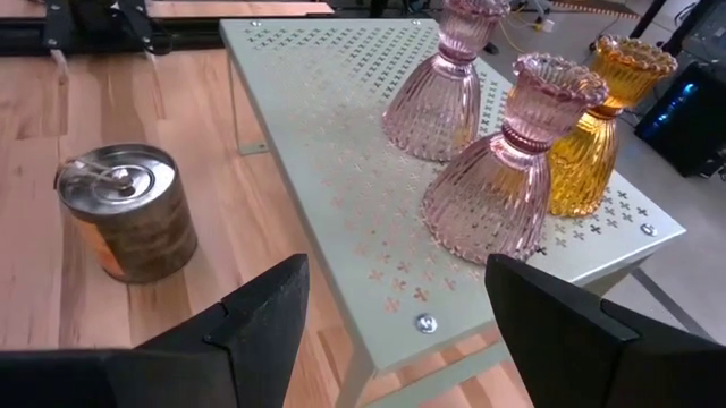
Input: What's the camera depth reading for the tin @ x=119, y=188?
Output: Close to 0.257 meters.
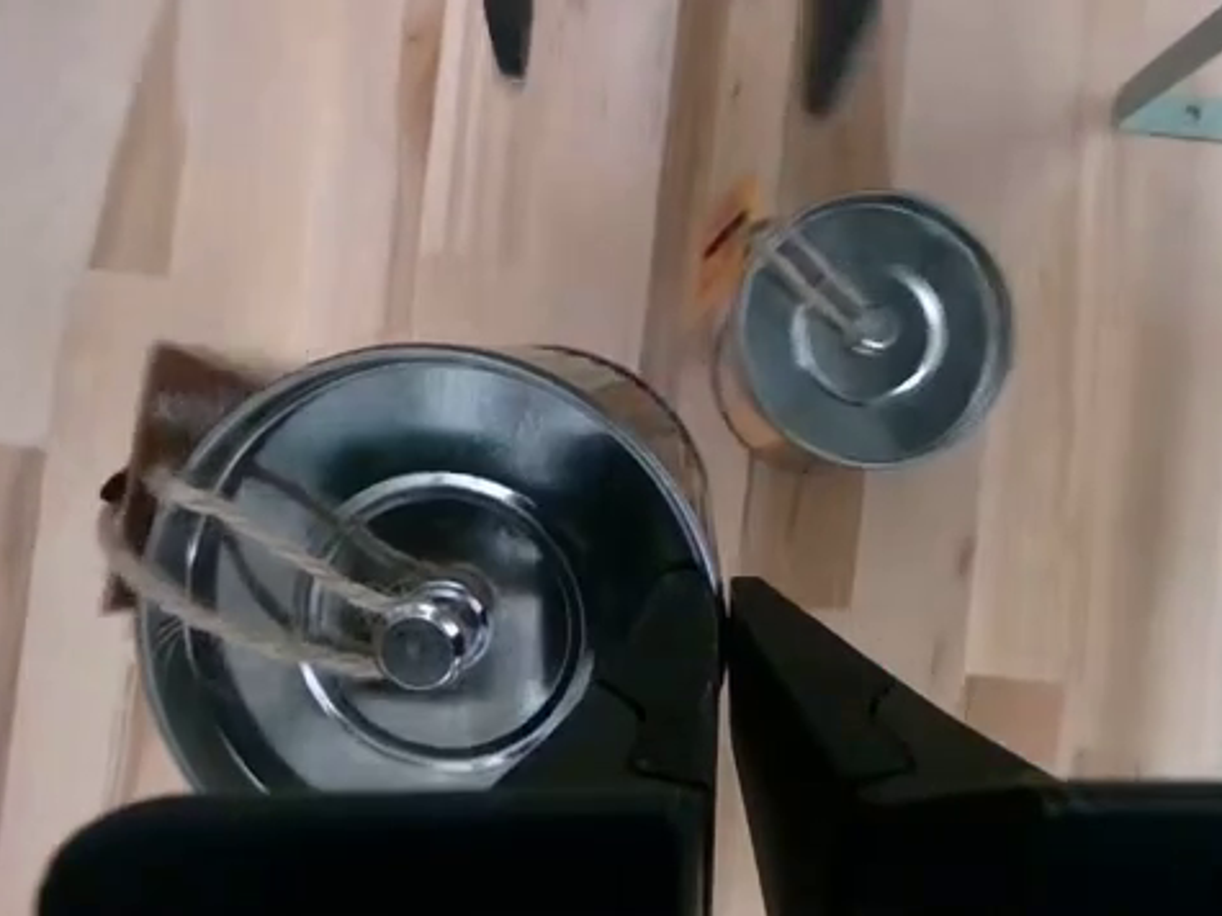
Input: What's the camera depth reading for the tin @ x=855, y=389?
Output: Close to 0.224 meters.
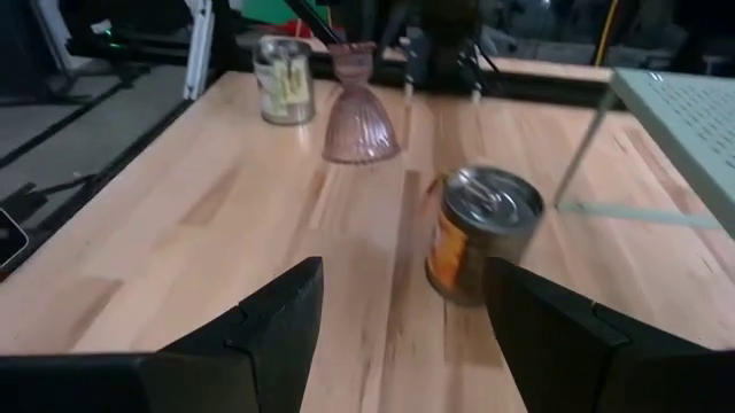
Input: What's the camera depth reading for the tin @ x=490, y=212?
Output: Close to 0.264 meters.
